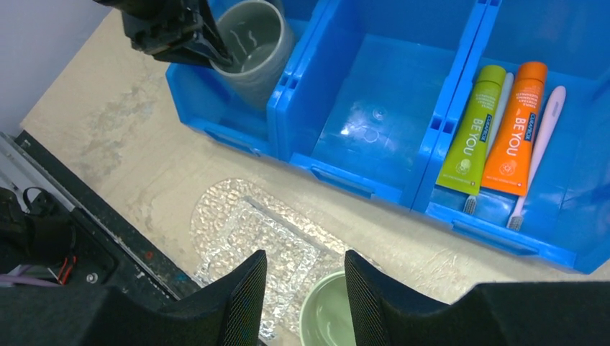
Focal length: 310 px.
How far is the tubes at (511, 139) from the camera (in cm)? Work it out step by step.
Real size: about 14.9 cm
Edge pixels: (503, 192), (524, 63)
Size in pixels = sqrt((524 - 503)^2 + (192 - 63)^2) = 131 px
Depth = focal length * real size / size in pixels = 310 * 14.9 / 131 = 35.3 cm
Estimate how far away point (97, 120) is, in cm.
52.0
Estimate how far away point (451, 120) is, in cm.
26.5
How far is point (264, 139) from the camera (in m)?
0.430
